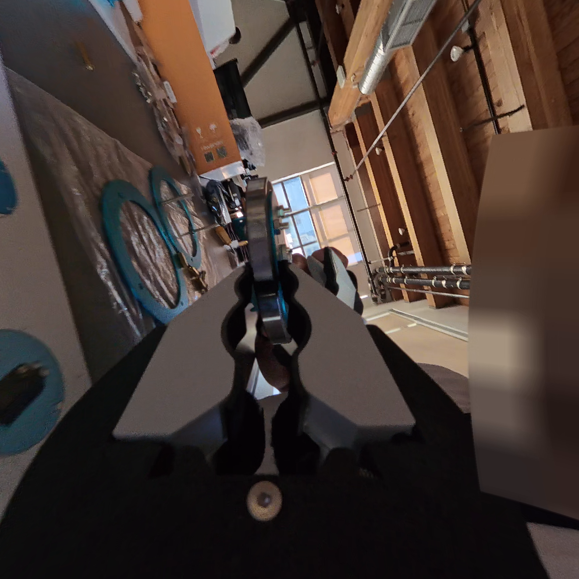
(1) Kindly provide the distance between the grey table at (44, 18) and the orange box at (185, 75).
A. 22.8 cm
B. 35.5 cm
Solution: B. 35.5 cm
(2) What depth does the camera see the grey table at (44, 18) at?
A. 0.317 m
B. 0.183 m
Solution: B. 0.183 m
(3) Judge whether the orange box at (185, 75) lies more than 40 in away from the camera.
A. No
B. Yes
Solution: A. No
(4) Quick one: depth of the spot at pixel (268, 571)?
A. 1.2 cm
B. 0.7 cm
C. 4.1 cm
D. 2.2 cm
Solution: C. 4.1 cm
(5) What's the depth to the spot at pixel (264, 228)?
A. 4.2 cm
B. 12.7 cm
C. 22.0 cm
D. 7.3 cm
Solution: B. 12.7 cm
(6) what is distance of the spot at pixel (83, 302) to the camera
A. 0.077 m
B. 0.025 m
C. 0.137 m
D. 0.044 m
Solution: C. 0.137 m
